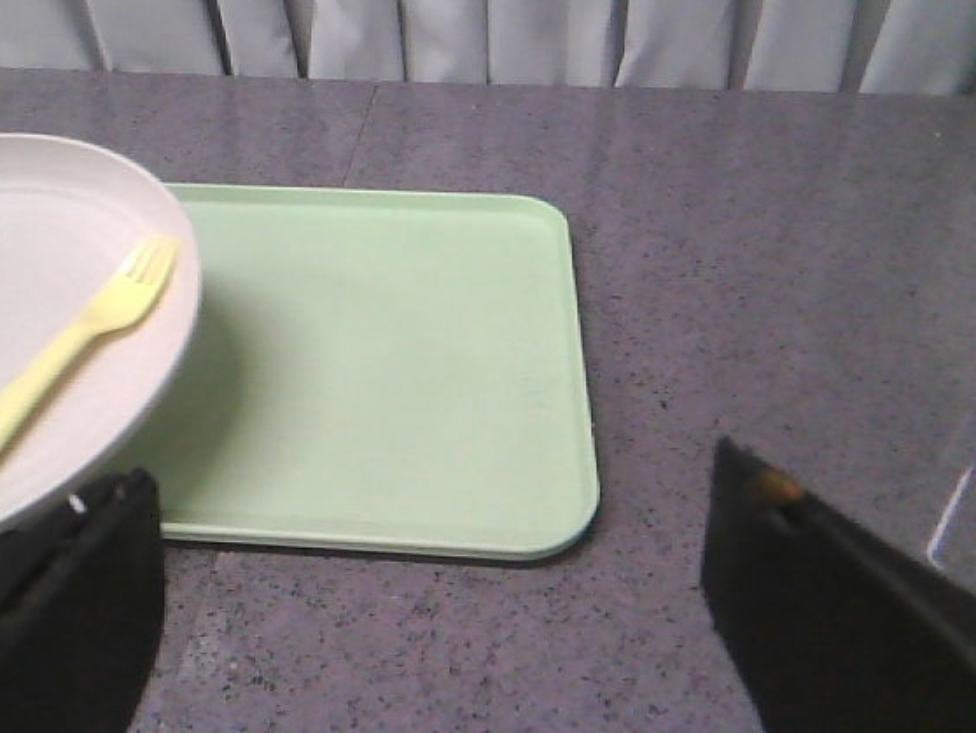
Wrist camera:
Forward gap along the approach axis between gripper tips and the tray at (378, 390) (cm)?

27.1 centimeters

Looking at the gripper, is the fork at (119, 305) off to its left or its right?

left

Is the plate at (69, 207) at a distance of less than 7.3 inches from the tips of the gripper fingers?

no

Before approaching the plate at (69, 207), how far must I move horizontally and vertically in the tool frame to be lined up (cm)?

18.2 centimeters to the left / 4.5 centimeters down

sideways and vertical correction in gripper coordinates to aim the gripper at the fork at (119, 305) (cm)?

14.0 centimeters to the left / 7.5 centimeters down

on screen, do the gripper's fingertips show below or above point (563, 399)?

below

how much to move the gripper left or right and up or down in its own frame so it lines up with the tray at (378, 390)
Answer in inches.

0.8 inches to the left / 4.6 inches down

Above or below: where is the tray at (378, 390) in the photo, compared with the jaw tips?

above

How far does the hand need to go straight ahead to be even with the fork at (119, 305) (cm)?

27.4 centimeters

